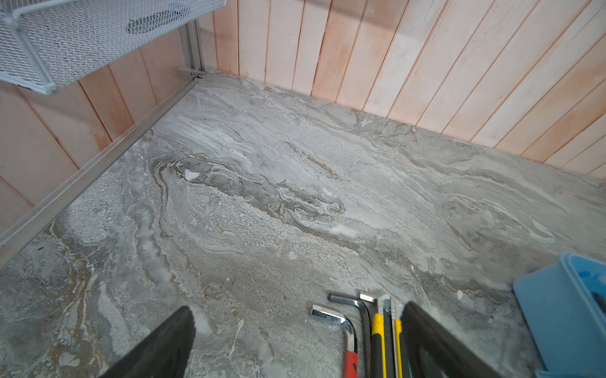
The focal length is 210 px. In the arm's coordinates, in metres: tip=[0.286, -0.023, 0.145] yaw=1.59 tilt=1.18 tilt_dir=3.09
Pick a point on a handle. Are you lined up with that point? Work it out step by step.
Handle: pixel (377, 339)
Going straight down, the gripper lands at: (270, 356)
Gap right in the picture ~ 0.101 m
Gap up in the picture ~ 0.012 m
Picture right, in the arm's axes = (cos(yaw), sin(yaw)) = (cos(1.59), sin(1.59)) = (-0.019, 1.000)
Picture up, in the arm's axes = (-sin(yaw), cos(yaw)) = (-1.000, -0.019)
Move = gap right * picture right + gap up * picture up = 0.101 * (-0.019, 1.000) + 0.012 * (-1.000, -0.019) = (-0.014, 0.101) m
Goal = tip + move = (0.286, -0.023) + (-0.014, 0.101) = (0.272, 0.078) m
Distance to move = sqrt((-0.014)**2 + 0.101**2) = 0.102 m
Lined up (within 0.02 m)? 0.102 >= 0.02, so no
